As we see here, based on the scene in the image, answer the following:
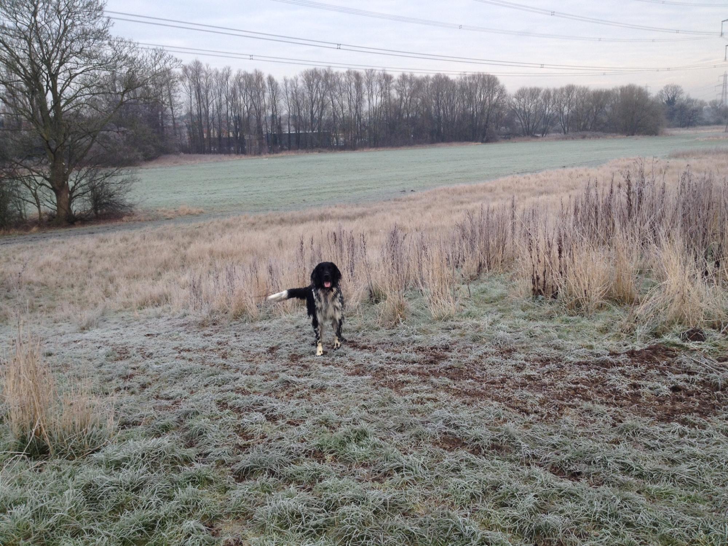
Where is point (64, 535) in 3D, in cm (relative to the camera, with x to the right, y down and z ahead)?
(-149, 131, 253)

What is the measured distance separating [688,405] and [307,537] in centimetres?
275

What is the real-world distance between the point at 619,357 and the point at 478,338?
1.29 m

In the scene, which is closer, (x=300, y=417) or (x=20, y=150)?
(x=300, y=417)

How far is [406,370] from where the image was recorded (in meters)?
4.47

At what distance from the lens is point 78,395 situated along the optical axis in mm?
3621

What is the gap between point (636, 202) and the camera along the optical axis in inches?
303

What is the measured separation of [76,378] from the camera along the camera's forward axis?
189 inches

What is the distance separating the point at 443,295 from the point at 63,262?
12.1 metres

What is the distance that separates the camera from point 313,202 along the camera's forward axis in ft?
90.7

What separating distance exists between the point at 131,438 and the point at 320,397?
1.37 metres

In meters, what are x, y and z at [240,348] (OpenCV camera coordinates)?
(-1.33, 0.81, 5.43)

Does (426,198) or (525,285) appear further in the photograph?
(426,198)

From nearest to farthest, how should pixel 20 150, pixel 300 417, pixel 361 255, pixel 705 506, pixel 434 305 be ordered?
pixel 705 506
pixel 300 417
pixel 434 305
pixel 361 255
pixel 20 150

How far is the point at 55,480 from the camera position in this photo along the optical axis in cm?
292

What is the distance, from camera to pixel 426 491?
107 inches

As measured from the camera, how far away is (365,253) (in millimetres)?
7926

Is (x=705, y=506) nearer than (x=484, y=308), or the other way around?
(x=705, y=506)

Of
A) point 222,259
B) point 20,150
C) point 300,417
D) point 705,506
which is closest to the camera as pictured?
point 705,506

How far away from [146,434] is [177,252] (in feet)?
39.5

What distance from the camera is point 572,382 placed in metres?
3.98

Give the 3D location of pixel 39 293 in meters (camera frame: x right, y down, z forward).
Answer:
(-7.16, 0.45, 11.18)

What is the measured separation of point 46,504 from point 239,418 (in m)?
1.29
